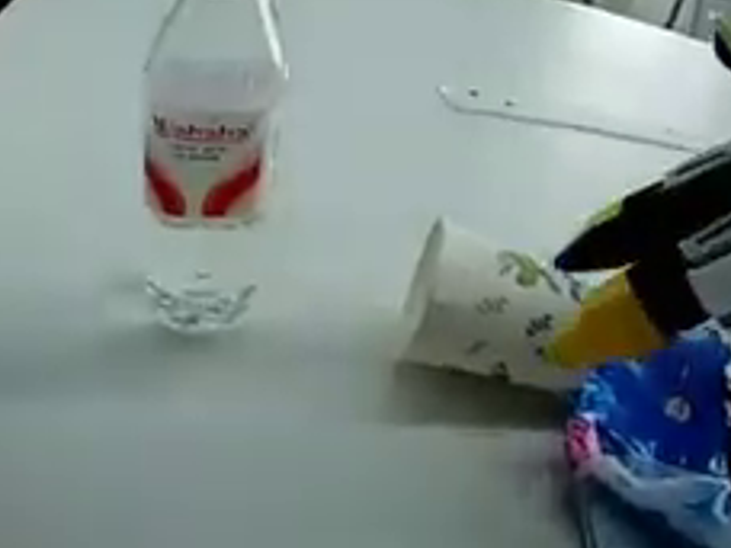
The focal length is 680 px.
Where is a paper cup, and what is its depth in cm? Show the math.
Location: (488, 309)
Opposite edges: (487, 372), (513, 250)
Apparent size = sqrt((513 - 487)^2 + (372 - 250)^2) = 125 px
Physical size ≈ 5.2 cm
Distance from the camera = focal length * physical size / apparent size = 680 * 5.2 / 125 = 28.3 cm
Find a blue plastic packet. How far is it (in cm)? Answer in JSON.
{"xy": [646, 437], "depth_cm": 28.8}
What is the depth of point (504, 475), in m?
0.277
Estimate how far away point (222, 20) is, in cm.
20.0
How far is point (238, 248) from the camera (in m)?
0.264
